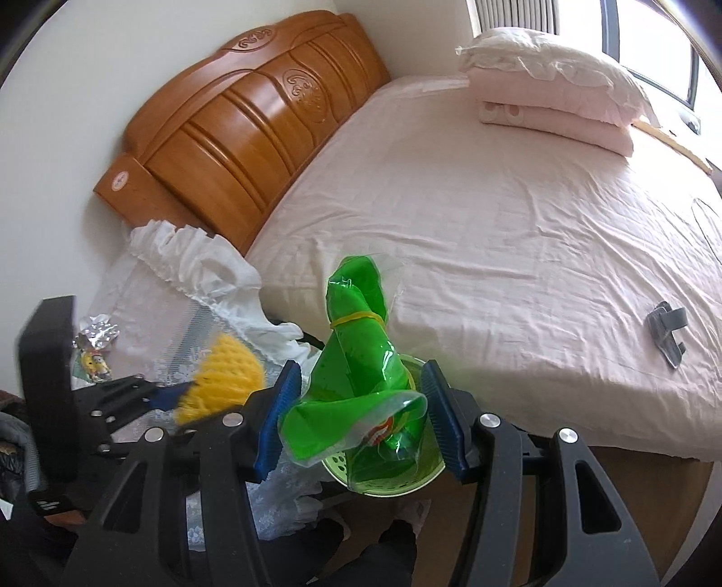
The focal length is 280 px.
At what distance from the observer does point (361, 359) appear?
0.101 metres

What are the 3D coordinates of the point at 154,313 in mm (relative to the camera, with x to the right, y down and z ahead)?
(-313, 25, 337)

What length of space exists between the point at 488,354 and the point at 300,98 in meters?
1.018

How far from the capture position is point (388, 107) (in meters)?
1.024

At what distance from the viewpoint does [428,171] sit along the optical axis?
2.457ft

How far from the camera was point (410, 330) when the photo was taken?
1.754 feet

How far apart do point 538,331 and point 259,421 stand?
52.0 centimetres

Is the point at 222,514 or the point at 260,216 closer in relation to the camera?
the point at 222,514

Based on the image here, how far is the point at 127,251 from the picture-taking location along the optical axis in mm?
512

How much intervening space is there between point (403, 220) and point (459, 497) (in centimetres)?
90.2

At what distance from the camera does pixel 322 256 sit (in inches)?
27.41

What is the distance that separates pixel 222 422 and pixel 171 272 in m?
0.386

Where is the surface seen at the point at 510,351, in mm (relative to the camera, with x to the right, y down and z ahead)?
(271, 99, 445)

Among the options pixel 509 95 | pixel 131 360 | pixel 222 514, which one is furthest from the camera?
pixel 509 95

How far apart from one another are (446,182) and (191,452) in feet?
2.628

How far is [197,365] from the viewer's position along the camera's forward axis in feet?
0.988

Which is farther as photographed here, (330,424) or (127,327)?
(127,327)

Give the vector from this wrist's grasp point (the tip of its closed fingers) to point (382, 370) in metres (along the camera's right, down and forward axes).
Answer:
(0.007, -0.010, -0.030)

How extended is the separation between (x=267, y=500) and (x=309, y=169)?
1024 millimetres

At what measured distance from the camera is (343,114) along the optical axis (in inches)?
40.18

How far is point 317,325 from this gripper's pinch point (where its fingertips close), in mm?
518

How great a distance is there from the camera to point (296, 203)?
33.13 inches

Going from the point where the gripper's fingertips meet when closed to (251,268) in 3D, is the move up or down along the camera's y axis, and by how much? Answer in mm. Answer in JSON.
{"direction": "up", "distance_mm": 75}

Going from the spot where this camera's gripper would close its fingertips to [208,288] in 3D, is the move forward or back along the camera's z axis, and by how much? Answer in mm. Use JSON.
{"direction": "forward", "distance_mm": 194}

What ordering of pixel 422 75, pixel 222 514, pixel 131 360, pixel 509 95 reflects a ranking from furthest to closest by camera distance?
pixel 422 75
pixel 509 95
pixel 131 360
pixel 222 514

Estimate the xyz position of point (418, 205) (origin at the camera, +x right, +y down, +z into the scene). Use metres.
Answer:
(0.151, -0.240, 0.693)
